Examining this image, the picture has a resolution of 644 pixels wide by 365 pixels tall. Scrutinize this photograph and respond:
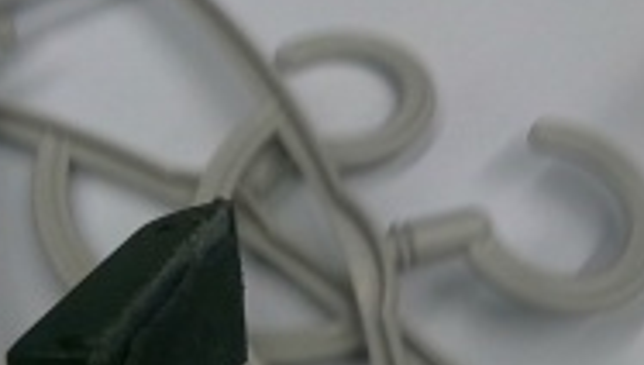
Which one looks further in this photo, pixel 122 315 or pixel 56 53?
pixel 56 53

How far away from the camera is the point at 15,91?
0.272 metres

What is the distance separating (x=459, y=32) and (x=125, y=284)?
0.226m

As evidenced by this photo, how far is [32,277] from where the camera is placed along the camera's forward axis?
0.748 feet

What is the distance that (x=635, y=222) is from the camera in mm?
216

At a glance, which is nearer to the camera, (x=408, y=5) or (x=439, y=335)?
(x=439, y=335)

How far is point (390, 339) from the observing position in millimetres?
204

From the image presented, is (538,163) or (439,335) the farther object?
(538,163)

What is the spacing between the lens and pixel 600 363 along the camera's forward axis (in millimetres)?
202

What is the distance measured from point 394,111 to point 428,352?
92 millimetres

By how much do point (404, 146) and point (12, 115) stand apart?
0.413 feet

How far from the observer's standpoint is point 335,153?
245mm

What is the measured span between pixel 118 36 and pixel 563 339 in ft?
0.619

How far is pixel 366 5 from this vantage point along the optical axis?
0.966ft

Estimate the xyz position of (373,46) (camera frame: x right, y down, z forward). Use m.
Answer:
(0.020, -0.050, 0.275)

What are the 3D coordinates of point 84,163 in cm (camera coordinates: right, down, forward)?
(-7.1, -0.6, 24.6)

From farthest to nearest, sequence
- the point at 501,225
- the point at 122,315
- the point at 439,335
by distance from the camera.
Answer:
the point at 501,225
the point at 439,335
the point at 122,315

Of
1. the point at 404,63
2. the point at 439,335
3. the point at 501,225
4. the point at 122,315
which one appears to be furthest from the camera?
the point at 404,63

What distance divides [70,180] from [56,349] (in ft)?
0.612

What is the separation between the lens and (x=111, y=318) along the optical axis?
0.074 metres

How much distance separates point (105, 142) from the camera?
25.0cm

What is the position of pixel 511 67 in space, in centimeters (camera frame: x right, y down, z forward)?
(7.1, -4.3, 27.2)

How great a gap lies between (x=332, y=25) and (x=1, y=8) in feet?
0.392
